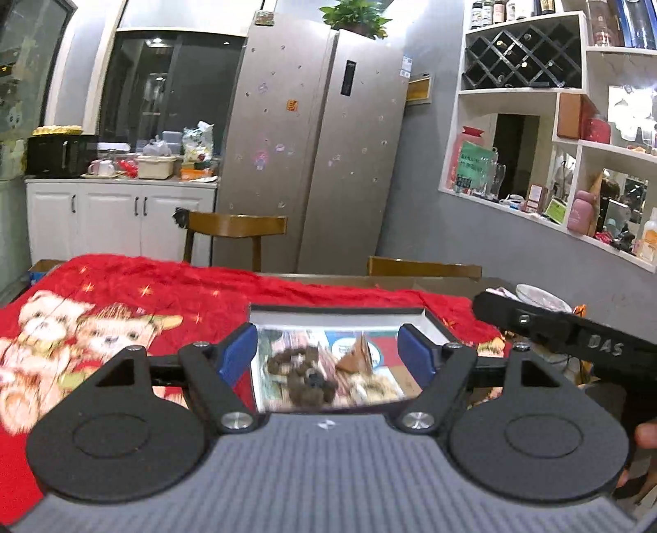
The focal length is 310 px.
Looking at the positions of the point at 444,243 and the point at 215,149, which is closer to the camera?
the point at 444,243

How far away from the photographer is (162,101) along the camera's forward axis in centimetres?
177.5

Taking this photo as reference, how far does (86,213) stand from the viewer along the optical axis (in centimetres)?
142.8

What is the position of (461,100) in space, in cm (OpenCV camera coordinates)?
(66.4, -78.2, 128.3)

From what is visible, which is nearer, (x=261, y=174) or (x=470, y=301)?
(x=470, y=301)

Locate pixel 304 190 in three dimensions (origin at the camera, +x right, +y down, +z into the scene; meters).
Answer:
(-0.117, -0.340, 1.531)

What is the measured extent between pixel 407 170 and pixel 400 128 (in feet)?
0.821

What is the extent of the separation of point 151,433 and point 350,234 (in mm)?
1673

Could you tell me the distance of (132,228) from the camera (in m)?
1.578

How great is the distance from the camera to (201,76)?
1.794 meters

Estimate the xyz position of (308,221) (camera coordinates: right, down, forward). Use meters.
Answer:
(-0.099, -0.186, 1.594)

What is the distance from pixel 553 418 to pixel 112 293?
58.8cm

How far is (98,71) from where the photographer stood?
1.418 metres

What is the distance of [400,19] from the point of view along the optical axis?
166.9 cm

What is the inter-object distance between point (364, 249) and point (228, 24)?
1.894 metres

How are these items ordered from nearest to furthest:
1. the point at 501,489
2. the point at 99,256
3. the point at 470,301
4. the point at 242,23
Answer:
the point at 501,489 < the point at 99,256 < the point at 470,301 < the point at 242,23

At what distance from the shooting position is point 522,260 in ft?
3.218

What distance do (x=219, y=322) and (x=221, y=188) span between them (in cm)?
107.7

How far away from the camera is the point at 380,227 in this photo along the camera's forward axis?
1762 millimetres

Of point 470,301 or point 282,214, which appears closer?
point 470,301

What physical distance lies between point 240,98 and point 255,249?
0.716 m

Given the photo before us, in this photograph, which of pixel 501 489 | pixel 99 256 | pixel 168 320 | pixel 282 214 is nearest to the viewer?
pixel 501 489

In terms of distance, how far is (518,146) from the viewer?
2.538 metres
